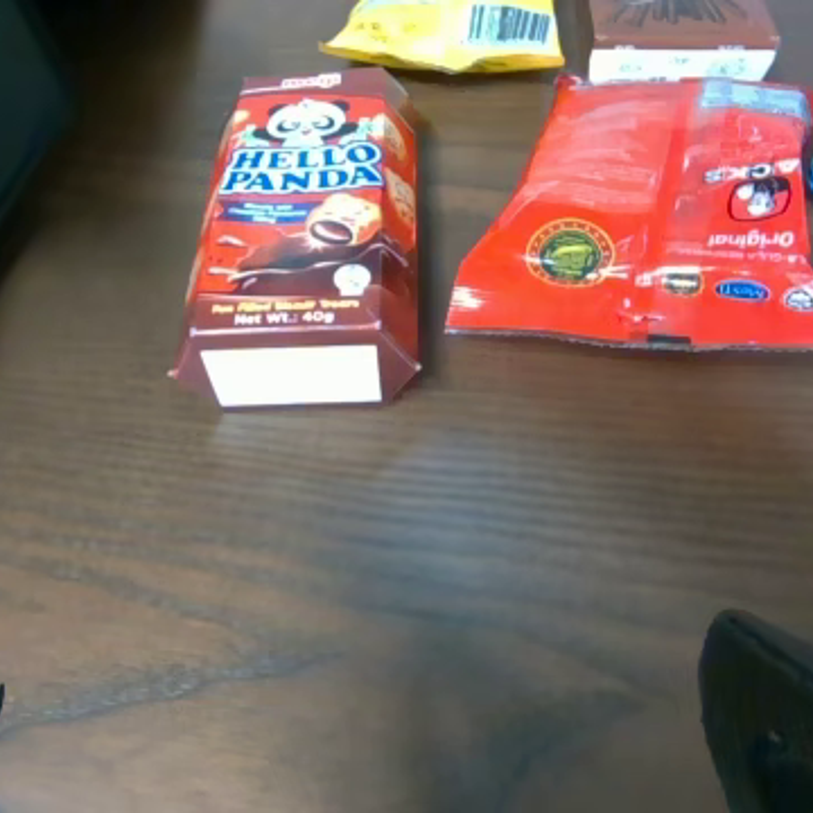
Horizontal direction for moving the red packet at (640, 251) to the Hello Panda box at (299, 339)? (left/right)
left

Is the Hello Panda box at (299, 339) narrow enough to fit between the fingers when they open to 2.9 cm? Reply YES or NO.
NO

